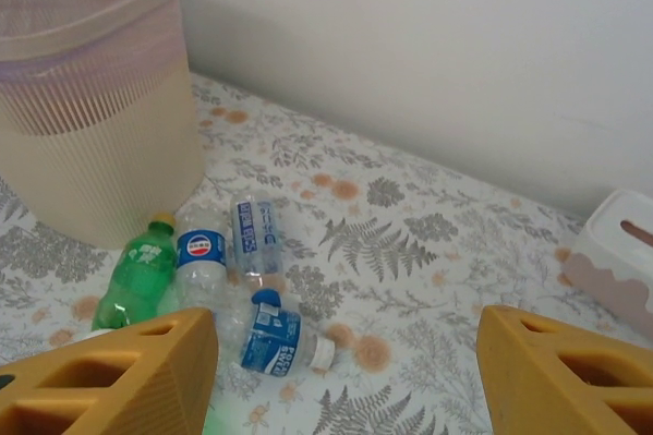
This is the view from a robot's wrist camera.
Q: If you stood in front of the camera, facing it, which way, right or left, would you turn your head to look straight at the blue-capped bottle near (202,266)?
A: right
Q: From the wrist camera's view, which side of the blue-capped bottle near (202,266) faces away from the gripper: left or right?
A: left
